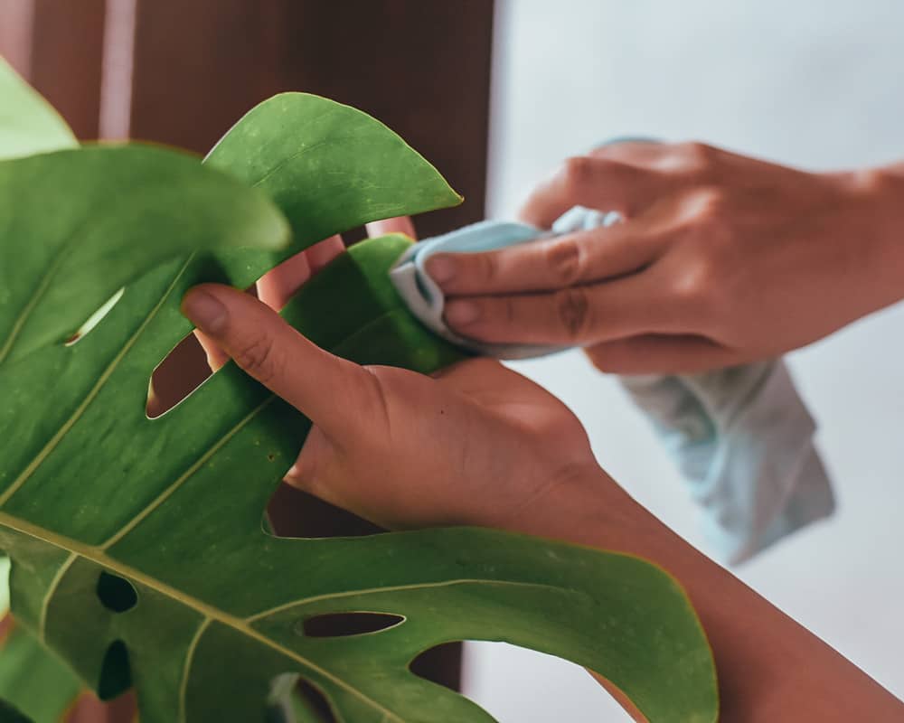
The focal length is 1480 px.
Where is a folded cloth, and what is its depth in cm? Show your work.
Location: (686, 413)
Edges: (429, 239), (827, 514)
Size in the image = sqrt((827 - 429)**2 + (514 - 239)**2) = 484 px
Real size ~ 17.5 cm
Distance = focal length * real size / size in the image = 1480 * 17.5 / 484 = 53.5 cm
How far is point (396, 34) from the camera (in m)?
0.605
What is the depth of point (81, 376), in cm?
30.0
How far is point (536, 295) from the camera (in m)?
0.421
